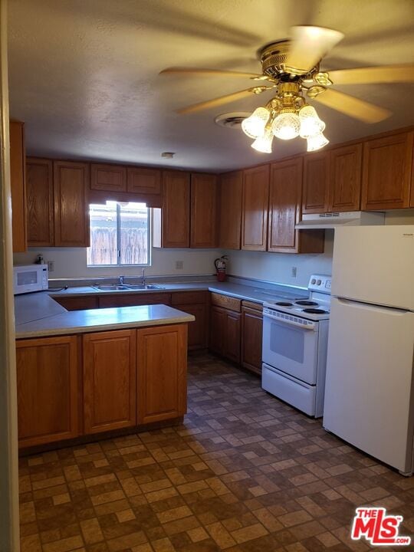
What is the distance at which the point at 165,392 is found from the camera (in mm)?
3186

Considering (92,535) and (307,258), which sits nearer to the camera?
(92,535)

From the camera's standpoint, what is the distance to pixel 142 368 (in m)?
3.09

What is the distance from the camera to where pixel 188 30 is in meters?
1.57

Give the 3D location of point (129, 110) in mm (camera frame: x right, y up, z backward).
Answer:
(-490, 1050, -2607)

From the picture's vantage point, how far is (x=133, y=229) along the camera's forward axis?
17.3ft

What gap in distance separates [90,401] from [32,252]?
2378mm

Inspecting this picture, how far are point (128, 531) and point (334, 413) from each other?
5.64 ft

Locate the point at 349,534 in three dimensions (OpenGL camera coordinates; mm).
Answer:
(723, -1316, -2086)

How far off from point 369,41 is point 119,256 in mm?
4022

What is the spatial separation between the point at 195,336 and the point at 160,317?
201cm

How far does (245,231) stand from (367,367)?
239cm

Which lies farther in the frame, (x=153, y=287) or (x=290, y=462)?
(x=153, y=287)

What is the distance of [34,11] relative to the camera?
147 cm

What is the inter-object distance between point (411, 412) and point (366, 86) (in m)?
1.95

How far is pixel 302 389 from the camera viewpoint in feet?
11.4

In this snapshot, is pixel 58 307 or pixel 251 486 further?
pixel 58 307

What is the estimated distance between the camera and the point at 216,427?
10.6ft

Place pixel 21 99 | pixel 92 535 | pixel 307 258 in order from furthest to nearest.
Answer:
pixel 307 258, pixel 21 99, pixel 92 535

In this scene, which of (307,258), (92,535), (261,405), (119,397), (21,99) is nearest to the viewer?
(92,535)

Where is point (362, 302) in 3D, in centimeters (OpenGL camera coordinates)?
(108, -18, -286)

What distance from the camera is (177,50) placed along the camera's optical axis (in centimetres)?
175

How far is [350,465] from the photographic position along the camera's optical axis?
274 centimetres
